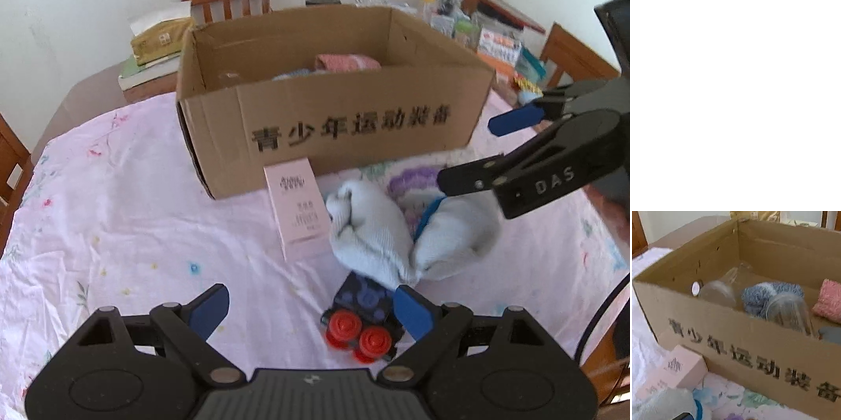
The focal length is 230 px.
- From the camera, how far is point (810, 417) in m? Number only.
= 0.207
- Which is farther out, point (691, 332) or the blue-grey knitted roll located at (769, 294)?
= blue-grey knitted roll located at (769, 294)
- Quick one: depth of point (649, 413) in m? Number only.
= 0.173
- What's the z-distance of point (770, 273) from the camera in m? Number only.
= 0.403
